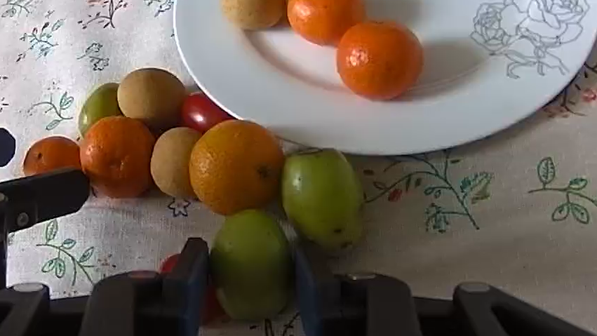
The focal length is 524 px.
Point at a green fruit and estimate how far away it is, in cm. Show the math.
Pixel: (253, 265)
Edge pixels: (244, 212), (260, 321)
Apparent size = sqrt((260 - 244)^2 + (321 - 212)^2) = 110 px
Actual size ≈ 3.0 cm
Distance = focal length * actual size / apparent size = 524 * 3.0 / 110 = 14.3 cm
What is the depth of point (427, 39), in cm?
20.8
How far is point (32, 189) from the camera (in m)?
0.18
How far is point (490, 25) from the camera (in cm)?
20.3
